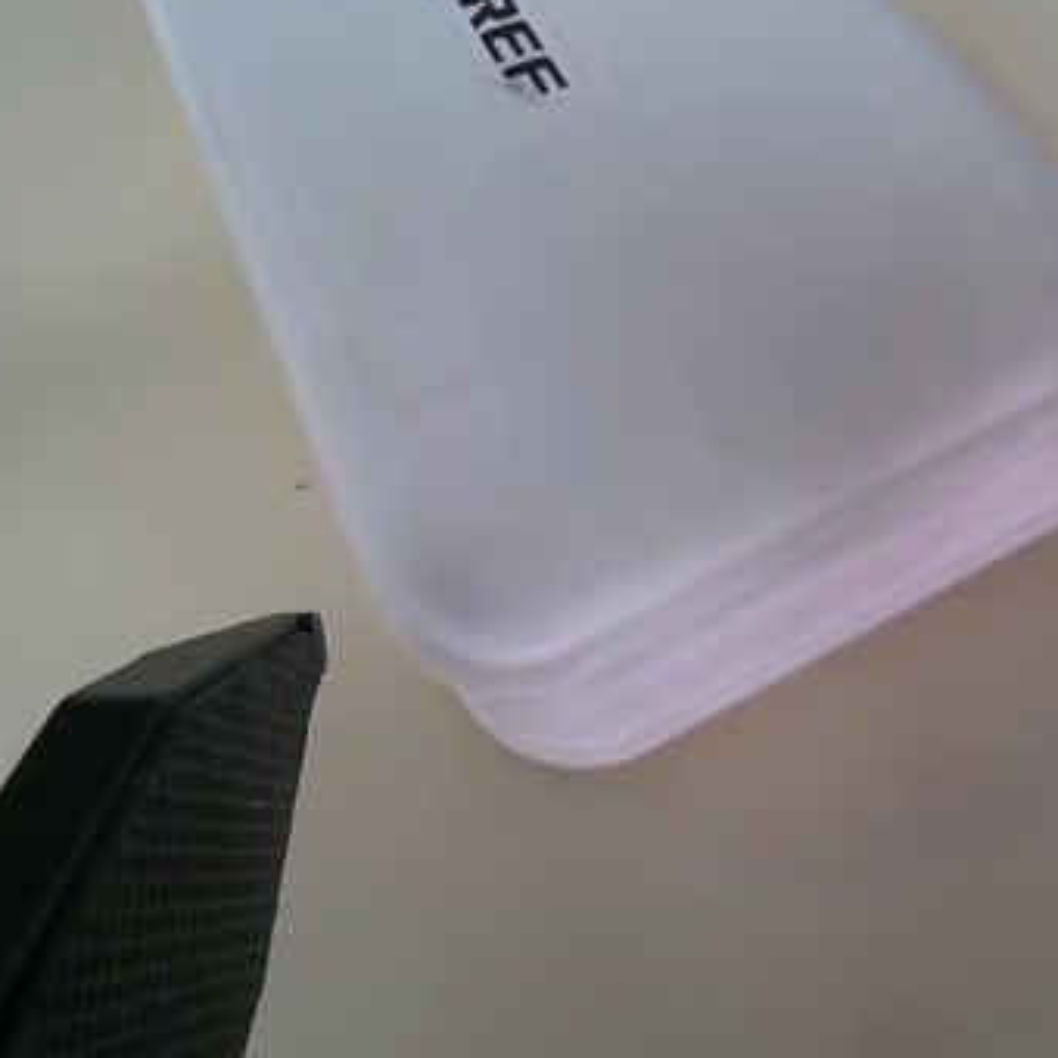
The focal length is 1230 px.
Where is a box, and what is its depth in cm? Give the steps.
Pixel: (608, 225)
Endpoints: (265, 315), (944, 54)
Size in the image = sqrt((944 - 265)^2 + (315 - 54)^2) = 727 px
Physical size ≈ 8.3 cm
Distance = focal length * physical size / size in the image = 1230 * 8.3 / 727 = 14.0 cm
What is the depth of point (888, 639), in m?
0.139
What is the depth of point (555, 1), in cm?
15.6
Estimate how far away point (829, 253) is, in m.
0.125
